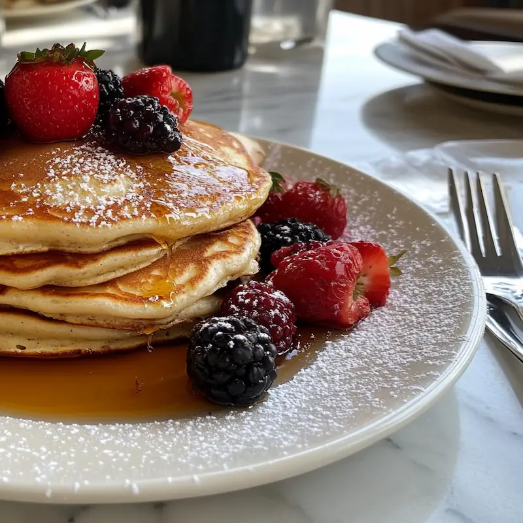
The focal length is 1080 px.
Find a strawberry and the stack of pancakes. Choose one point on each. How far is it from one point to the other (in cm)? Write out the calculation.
Strawberry: at (323, 284), depth ≈ 35.3 cm
Stack of pancakes: at (70, 244), depth ≈ 34.5 cm
Gap in the image plane ≈ 8.4 cm
Depth gap = 35.3 - 34.5 = 0.8 cm
Total distance = √(gap in the image plane² + depth gap²) = √(8.4² + 0.8²) = 8.4 cm
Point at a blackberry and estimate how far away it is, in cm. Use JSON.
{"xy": [231, 360], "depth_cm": 31.1}
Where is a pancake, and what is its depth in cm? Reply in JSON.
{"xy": [74, 197], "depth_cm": 34.9}
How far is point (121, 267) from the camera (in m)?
0.353
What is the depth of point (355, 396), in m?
0.308
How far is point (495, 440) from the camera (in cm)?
32.2
